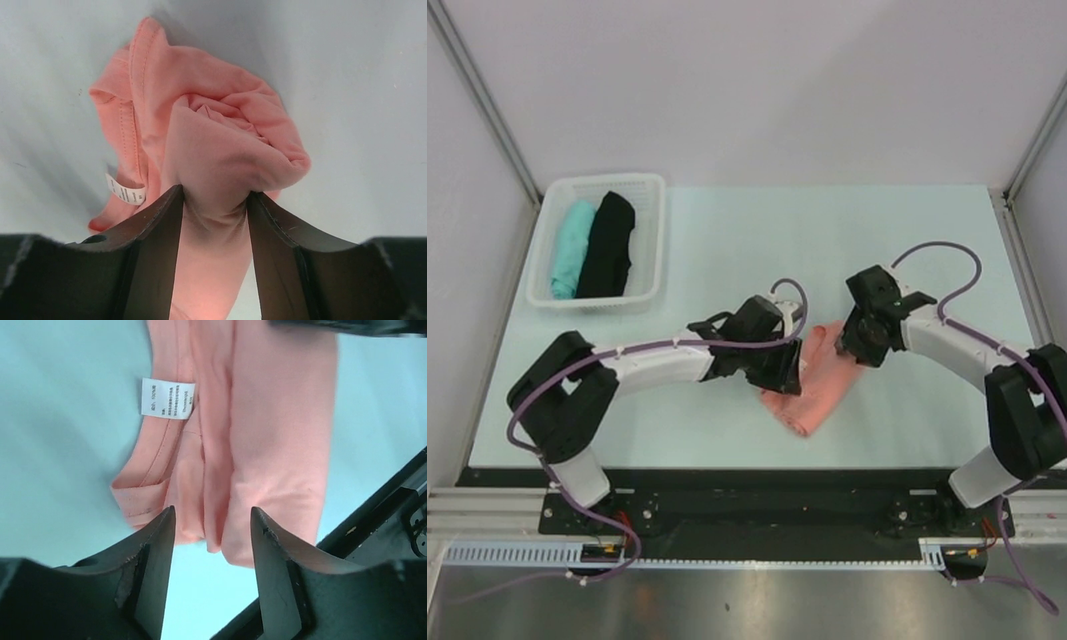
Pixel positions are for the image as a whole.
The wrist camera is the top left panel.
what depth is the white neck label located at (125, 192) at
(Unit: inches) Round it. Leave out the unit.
9
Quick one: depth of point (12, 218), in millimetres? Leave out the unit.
303
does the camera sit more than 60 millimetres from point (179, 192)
Yes.
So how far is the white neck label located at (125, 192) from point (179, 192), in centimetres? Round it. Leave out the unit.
10
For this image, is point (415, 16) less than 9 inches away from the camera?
Yes.
